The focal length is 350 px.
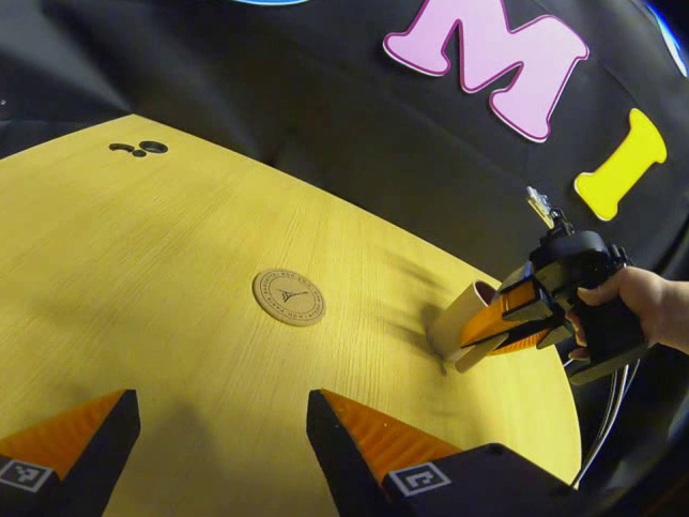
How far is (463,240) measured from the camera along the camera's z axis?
736 millimetres

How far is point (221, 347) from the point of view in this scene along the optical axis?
11.08 inches

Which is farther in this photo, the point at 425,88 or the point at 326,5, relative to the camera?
the point at 425,88

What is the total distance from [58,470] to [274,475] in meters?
0.195

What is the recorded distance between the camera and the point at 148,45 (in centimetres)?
44.2

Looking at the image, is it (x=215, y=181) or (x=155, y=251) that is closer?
(x=155, y=251)

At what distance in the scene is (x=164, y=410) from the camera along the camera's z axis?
0.672 feet

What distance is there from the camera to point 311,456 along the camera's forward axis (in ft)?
0.790

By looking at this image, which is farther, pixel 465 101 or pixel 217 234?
pixel 465 101

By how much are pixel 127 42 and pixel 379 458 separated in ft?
2.434

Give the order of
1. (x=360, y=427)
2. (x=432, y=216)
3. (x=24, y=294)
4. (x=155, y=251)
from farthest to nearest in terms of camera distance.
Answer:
(x=432, y=216) > (x=155, y=251) > (x=24, y=294) > (x=360, y=427)

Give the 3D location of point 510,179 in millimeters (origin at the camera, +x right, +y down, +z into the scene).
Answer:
(350, -166, 620)

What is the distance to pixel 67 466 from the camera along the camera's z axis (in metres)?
0.061

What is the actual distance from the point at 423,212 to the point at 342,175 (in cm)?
18.9

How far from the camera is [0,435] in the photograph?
106 mm

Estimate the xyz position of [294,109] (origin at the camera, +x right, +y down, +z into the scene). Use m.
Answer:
(-0.072, -0.300, 0.557)

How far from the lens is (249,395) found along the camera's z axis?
25.8 cm

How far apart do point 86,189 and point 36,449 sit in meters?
0.398

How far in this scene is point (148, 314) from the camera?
0.862 feet

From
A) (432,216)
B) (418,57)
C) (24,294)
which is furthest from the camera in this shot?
(432,216)

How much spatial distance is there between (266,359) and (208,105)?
0.534 metres

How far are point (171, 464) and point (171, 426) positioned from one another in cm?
3.4

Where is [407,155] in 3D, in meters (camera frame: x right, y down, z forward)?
(0.127, -0.210, 0.611)
